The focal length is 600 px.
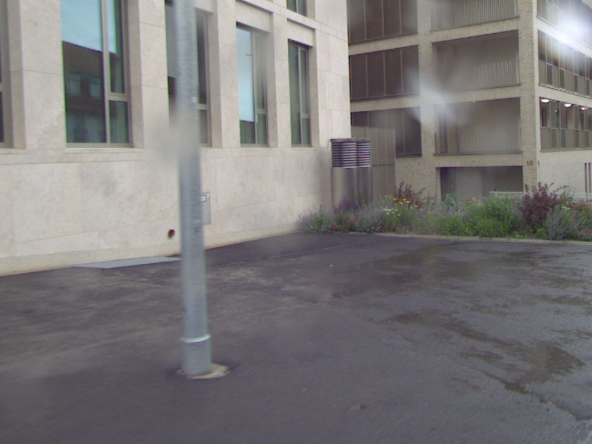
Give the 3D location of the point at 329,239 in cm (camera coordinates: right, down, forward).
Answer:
(85, 41, 1539)

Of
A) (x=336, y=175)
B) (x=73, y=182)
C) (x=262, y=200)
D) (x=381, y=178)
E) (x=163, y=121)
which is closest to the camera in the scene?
(x=73, y=182)

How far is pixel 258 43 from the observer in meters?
17.0

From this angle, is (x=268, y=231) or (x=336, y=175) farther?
(x=336, y=175)

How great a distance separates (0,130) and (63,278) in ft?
8.86

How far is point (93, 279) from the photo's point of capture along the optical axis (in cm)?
1119

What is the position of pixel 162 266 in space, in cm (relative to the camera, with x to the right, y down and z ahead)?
(-230, 72, 1056)

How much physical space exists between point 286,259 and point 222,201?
3.79 m

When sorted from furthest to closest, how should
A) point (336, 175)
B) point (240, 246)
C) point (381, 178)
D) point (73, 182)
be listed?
point (381, 178) → point (336, 175) → point (240, 246) → point (73, 182)

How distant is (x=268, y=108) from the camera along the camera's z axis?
676 inches

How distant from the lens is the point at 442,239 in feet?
50.9

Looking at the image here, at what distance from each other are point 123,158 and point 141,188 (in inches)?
30.1

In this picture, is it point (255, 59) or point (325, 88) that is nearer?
point (255, 59)

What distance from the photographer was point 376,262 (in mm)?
11249

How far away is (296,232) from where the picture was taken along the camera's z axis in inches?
674

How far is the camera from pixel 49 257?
10.4 meters

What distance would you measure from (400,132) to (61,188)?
21165mm

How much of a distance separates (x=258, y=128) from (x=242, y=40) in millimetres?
2449

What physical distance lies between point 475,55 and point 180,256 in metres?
22.2

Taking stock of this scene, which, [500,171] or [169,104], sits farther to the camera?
[500,171]

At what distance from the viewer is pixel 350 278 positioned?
1898 cm

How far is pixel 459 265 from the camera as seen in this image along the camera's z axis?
35.1 ft

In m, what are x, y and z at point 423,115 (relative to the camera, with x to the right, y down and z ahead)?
(6.13, -4.93, 28.32)
